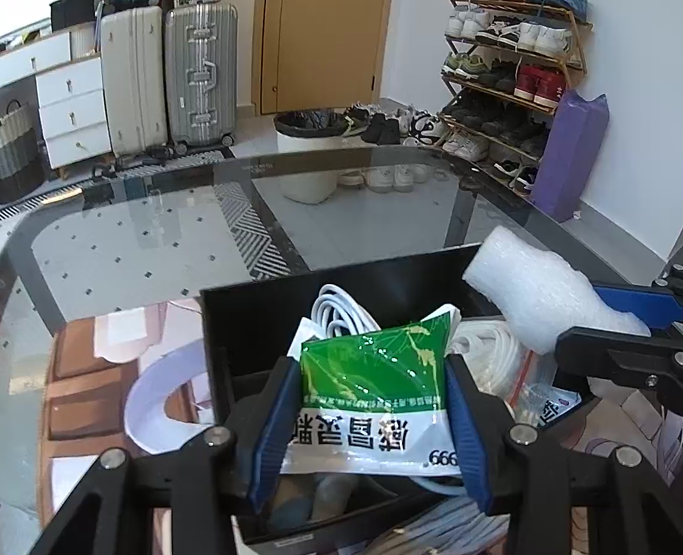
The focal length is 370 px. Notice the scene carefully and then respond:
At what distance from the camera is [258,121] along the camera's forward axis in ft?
6.786

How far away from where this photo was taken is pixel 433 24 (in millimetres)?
1796

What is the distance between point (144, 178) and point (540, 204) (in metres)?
1.402

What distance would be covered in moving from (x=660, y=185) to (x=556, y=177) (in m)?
0.467

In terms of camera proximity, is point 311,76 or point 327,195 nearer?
point 327,195

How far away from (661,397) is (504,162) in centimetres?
166.5

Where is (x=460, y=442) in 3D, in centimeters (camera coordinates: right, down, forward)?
(3.1, 4.5, 8.8)

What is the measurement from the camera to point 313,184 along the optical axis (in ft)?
1.493

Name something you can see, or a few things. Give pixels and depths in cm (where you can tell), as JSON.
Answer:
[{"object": "black box", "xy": [255, 310], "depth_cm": 18.0}, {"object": "glass table", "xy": [136, 244]}]

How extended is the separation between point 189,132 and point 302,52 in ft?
3.209

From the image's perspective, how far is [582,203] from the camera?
1366 millimetres

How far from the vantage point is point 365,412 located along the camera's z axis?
11.2 cm

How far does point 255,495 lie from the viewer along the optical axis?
6.6 centimetres

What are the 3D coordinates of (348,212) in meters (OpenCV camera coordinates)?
(0.008, -0.073, 0.408)

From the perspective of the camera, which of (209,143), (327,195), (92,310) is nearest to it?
(92,310)

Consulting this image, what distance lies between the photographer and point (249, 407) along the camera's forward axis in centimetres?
9.2

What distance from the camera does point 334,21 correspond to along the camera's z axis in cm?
196.1

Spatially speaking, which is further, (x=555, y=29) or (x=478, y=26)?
(x=478, y=26)
